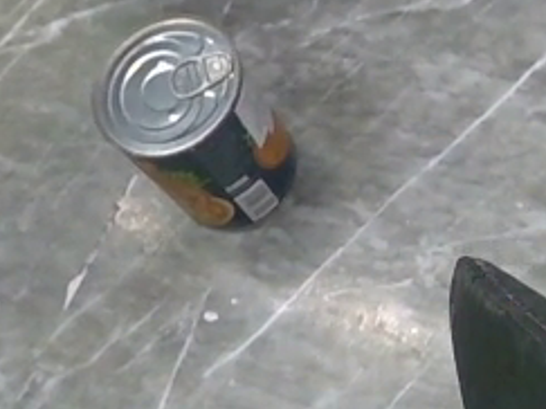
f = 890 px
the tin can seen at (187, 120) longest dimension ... 11.7 centimeters
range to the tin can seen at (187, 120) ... 40.5 centimeters
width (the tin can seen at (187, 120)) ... 6.5 centimeters
